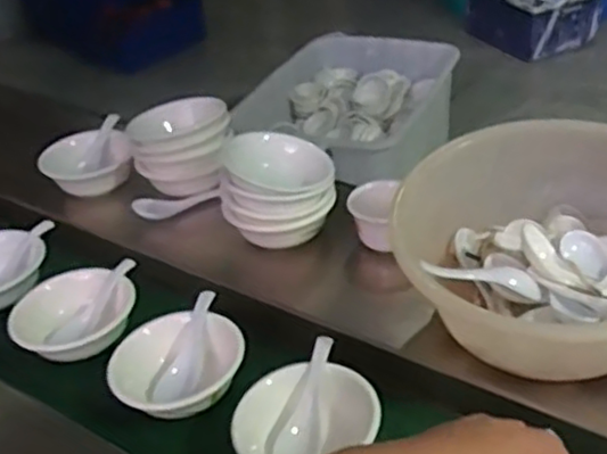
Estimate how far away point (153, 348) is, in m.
0.65
